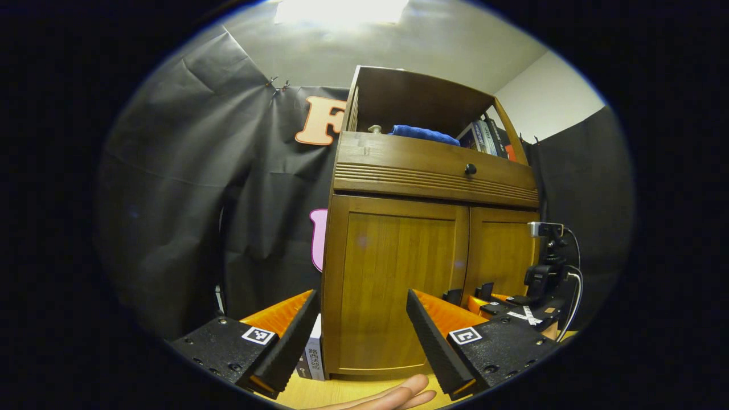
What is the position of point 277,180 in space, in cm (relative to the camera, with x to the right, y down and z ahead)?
(-32.3, -12.4, 67.2)

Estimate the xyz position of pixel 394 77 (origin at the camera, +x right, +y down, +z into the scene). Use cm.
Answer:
(12.9, -54.6, 50.8)

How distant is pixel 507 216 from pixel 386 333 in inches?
15.23

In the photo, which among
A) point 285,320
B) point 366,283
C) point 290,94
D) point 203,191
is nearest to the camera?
point 285,320

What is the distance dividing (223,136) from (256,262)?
0.523 meters

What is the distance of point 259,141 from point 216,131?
21.6 centimetres

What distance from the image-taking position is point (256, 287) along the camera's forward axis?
21.97 inches

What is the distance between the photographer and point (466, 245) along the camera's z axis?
31.3 centimetres

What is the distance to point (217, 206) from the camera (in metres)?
0.450

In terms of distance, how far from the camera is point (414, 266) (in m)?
0.305

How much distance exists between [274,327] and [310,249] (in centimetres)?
62.7

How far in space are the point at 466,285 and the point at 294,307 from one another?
0.334 meters

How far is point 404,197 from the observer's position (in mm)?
330

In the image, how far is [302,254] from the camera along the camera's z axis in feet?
2.207

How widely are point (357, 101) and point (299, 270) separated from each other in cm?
80.1

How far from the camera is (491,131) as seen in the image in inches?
19.30

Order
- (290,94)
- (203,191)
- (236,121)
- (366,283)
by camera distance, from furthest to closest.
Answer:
(290,94), (236,121), (203,191), (366,283)

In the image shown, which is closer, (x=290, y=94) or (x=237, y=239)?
(x=237, y=239)

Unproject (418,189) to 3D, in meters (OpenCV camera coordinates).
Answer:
(0.109, -0.037, 0.326)

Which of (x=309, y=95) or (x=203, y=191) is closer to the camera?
(x=203, y=191)

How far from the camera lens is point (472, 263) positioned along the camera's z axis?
305 millimetres

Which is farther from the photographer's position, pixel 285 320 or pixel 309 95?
pixel 309 95

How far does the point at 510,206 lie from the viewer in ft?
1.112
